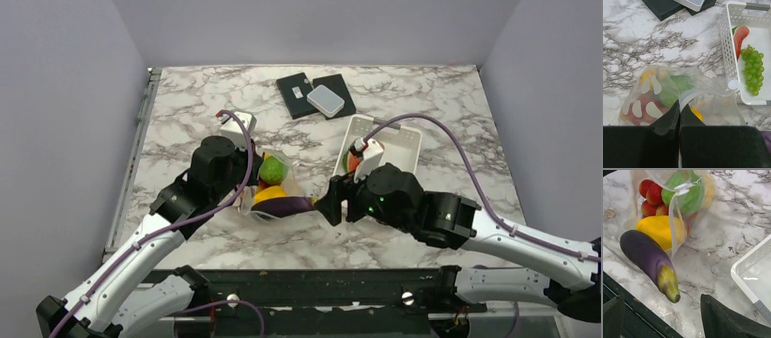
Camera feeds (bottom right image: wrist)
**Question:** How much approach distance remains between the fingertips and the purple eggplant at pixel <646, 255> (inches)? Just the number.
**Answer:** 3.2

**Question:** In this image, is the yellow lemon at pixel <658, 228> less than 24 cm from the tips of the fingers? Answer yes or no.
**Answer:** yes

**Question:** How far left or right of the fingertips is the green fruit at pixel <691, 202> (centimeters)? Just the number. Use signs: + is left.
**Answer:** -4.1

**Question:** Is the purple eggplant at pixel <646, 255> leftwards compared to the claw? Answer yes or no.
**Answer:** yes

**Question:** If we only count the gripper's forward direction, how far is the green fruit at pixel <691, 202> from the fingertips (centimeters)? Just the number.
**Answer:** 18.8

